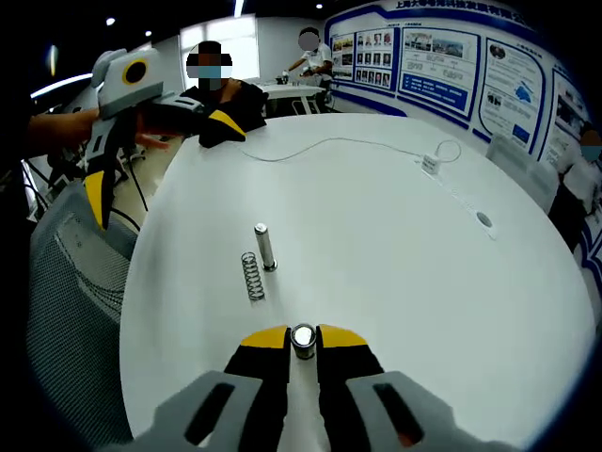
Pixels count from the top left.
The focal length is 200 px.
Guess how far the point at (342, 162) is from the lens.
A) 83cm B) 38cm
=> B
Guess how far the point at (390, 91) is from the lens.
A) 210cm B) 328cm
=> A
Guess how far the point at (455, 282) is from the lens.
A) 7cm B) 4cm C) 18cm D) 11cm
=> C
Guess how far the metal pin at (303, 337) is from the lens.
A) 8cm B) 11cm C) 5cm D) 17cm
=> B
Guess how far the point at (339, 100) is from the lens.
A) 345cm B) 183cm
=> A
